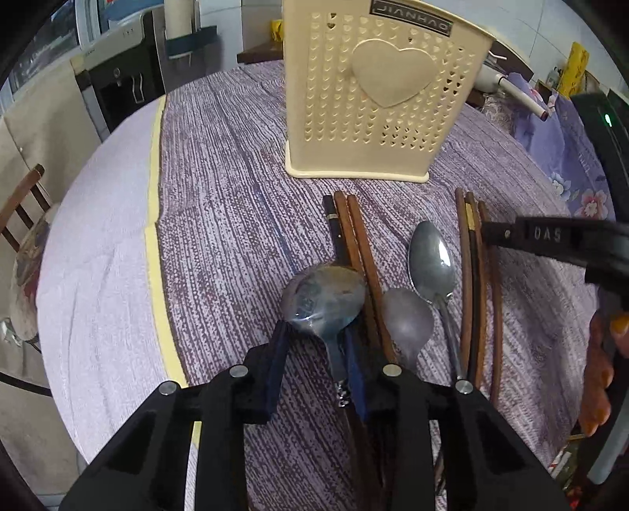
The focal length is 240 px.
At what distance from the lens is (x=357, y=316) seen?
12.2 centimetres

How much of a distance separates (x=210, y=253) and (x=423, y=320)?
0.467 ft

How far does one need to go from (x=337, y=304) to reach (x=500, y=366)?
0.409ft

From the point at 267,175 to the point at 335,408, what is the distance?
176 mm

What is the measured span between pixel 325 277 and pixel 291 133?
10.8 centimetres

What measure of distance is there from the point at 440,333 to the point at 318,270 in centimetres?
8.6

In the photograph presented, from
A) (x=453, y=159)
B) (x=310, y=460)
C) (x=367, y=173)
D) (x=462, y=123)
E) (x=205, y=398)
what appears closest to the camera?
(x=205, y=398)

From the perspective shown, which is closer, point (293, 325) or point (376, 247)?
point (293, 325)

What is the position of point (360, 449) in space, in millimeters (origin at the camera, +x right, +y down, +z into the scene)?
(23, 95, 95)

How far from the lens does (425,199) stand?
0.186 meters

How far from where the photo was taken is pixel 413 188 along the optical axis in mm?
193

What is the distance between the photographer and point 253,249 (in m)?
0.152

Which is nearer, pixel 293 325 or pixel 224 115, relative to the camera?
pixel 293 325

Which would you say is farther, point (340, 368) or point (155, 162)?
point (155, 162)

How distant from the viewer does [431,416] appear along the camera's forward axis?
6.5 centimetres

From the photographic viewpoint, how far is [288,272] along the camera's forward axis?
0.480ft

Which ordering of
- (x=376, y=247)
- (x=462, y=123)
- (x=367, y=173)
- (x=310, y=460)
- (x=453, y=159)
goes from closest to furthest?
(x=310, y=460), (x=376, y=247), (x=367, y=173), (x=453, y=159), (x=462, y=123)

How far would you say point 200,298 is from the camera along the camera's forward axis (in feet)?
0.435

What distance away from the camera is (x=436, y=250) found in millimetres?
139

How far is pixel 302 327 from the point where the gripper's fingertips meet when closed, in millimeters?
16

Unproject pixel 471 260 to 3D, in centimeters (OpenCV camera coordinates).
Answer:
(12.0, -0.3, 15.7)

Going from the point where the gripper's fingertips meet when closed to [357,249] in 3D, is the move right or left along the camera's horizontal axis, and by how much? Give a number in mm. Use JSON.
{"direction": "right", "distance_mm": 27}

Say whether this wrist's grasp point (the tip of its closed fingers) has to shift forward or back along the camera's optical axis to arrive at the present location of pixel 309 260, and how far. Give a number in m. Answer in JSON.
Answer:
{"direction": "forward", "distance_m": 0.021}

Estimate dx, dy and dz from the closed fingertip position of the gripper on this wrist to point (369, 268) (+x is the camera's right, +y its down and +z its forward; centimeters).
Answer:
(3.4, -3.2, 1.6)

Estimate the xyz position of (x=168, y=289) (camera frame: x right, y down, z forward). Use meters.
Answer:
(-0.094, 0.016, 0.133)

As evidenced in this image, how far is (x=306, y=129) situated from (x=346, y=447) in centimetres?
19.8

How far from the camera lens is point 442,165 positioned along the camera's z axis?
0.713 ft
